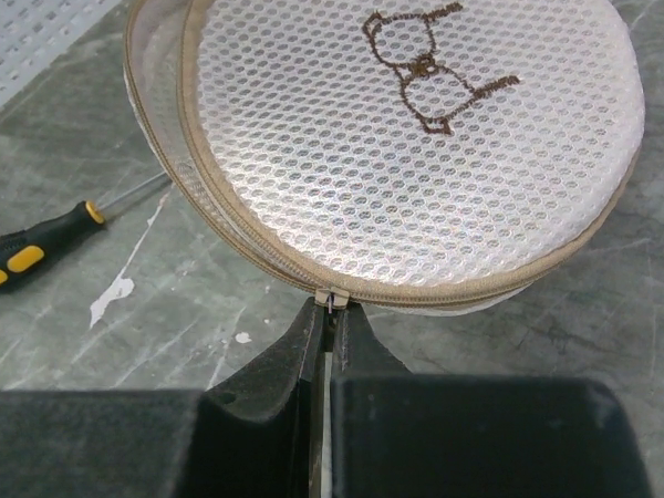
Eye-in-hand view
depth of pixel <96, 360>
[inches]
Somewhere near 10.5in.

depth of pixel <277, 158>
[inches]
Somewhere near 6.0in.

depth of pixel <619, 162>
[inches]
Somewhere near 5.7in.

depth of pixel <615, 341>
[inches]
Somewhere near 8.8in.

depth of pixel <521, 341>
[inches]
Somewhere near 9.1in.

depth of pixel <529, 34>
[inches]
Somewhere near 6.3in.

